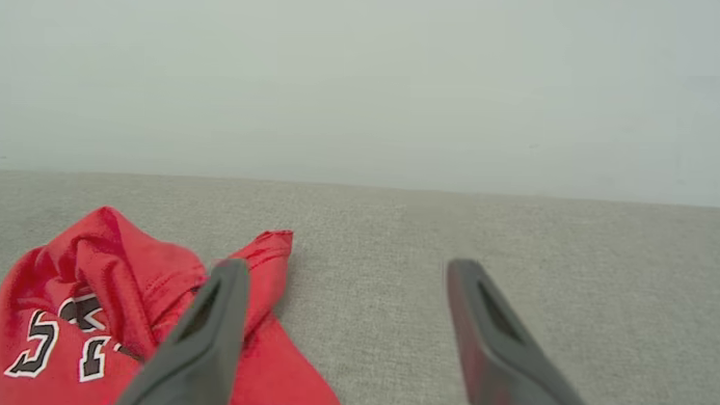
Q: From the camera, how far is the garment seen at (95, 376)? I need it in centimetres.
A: 22.3 centimeters
